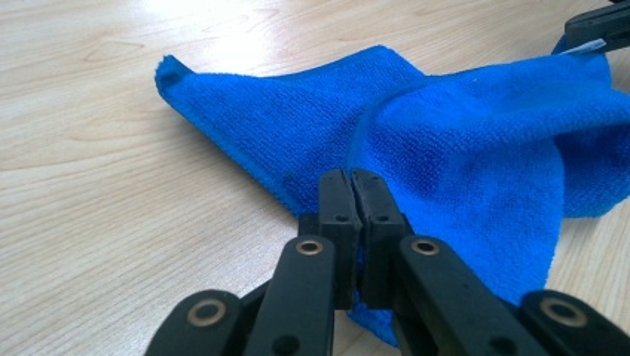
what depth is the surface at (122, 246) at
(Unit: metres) about 0.120 m
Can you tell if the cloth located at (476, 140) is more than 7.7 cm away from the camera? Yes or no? yes
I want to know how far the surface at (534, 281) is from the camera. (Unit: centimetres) about 10.1 cm
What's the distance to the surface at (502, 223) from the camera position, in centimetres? about 12.3 cm
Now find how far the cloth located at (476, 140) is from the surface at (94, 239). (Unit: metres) about 0.152 m
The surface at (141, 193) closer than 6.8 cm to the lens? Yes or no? no
